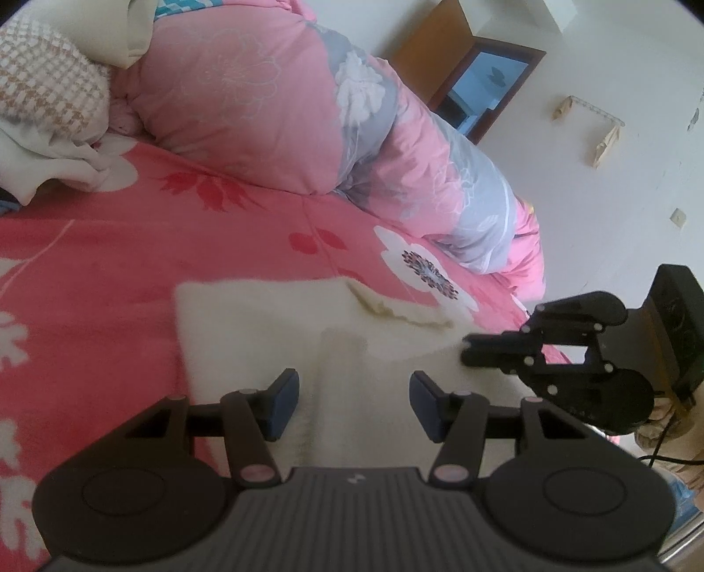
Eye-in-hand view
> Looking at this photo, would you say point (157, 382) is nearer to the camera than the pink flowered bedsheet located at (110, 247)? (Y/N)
Y
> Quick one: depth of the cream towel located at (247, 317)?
About 188 millimetres
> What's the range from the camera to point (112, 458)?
About 54 millimetres
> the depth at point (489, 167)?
About 662 millimetres
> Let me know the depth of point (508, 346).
About 216 millimetres
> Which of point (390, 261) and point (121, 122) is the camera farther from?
Point (390, 261)
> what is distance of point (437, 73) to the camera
About 2219 millimetres
